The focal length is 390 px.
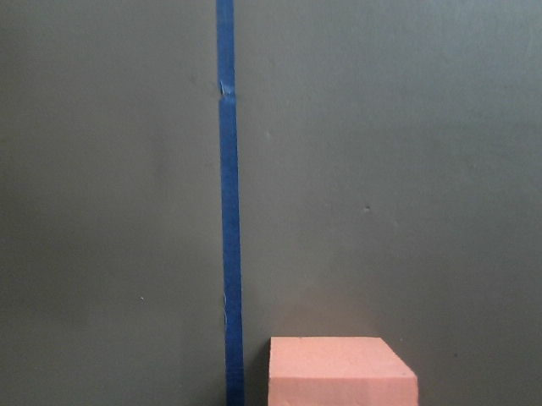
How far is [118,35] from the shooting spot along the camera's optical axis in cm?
22.4

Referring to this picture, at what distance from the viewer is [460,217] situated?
0.221 metres

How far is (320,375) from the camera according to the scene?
0.530ft

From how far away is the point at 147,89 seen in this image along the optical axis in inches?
8.79

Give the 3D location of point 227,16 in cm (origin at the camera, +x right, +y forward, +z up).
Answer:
(-2.5, 22.5, 10.8)

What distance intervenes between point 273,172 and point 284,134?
0.023 meters

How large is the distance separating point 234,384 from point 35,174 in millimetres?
162

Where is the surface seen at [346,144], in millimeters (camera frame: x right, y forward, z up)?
(43, 222, 35)

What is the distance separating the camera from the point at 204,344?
21.8 cm

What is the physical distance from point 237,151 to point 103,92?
0.083 metres

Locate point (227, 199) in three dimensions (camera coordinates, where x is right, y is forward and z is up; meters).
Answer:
(-0.025, 0.221, 0.003)

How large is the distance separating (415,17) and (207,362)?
22.8cm

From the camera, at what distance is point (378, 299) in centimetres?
21.9

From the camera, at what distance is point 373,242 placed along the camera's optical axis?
22.0 centimetres

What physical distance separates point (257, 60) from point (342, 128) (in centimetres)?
6.2

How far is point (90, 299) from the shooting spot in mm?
219

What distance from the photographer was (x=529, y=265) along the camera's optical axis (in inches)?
8.66

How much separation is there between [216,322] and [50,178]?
12.3 centimetres
